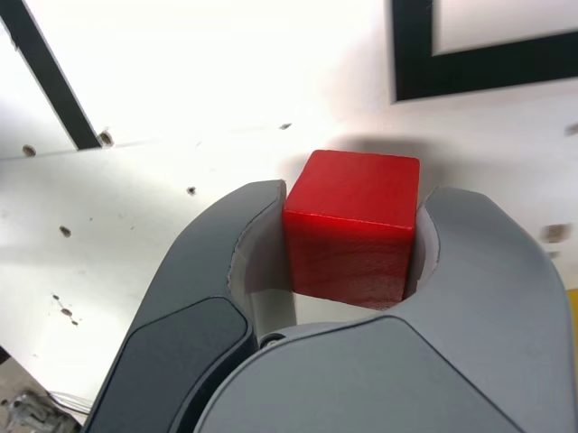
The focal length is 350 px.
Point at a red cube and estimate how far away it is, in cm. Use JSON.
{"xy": [352, 202], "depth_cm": 10.7}
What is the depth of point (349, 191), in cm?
11.1
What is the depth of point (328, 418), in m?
0.05
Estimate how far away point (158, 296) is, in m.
0.08
